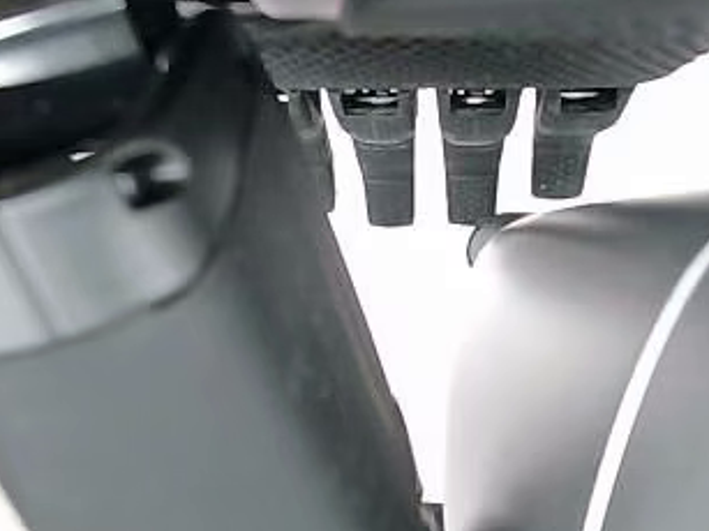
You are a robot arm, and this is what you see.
Can you tell how far the point at (x=162, y=430) is from the camera, in m? Just the number. 0.064
If I'm looking through this camera, how far away is the point at (x=553, y=77), in m? Just the number. 0.099
i need the depth for the point at (x=206, y=68)
In m, please. Just the number. 0.065
The point at (x=555, y=405) from the point at (x=162, y=430), distance, in m? Just the number. 0.043
